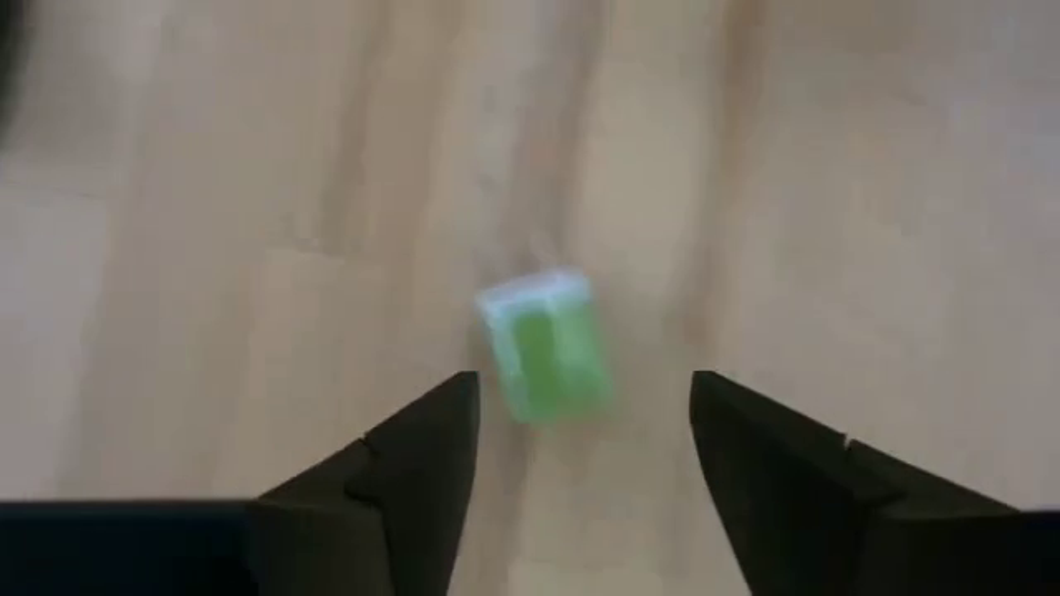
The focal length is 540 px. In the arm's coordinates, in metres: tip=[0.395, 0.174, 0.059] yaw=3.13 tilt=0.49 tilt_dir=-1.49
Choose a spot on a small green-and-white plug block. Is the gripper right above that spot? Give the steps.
Small green-and-white plug block: pixel (544, 345)
Going straight down, the gripper lands at: (578, 388)
Offset right in the image ≈ -0.009 m
Offset up in the image ≈ 0.011 m
Image right, in the arm's axes = (cos(yaw), sin(yaw)) = (cos(3.13), sin(3.13)) = (-1.000, 0.012)
Image up, in the arm's axes = (-sin(yaw), cos(yaw)) = (-0.012, -1.000)
Move = offset right · image right + offset up · image up = -0.009 · (-1.000, 0.012) + 0.011 · (-0.012, -1.000) = (0.009, -0.011) m
Target = tip + move = (0.395, 0.174) + (0.009, -0.011) = (0.404, 0.163) m
Length of the move = √(0.009² + (-0.011)²) = 0.014 m
Lined up (within 0.02 m)? 0.014 < 0.02, so yes
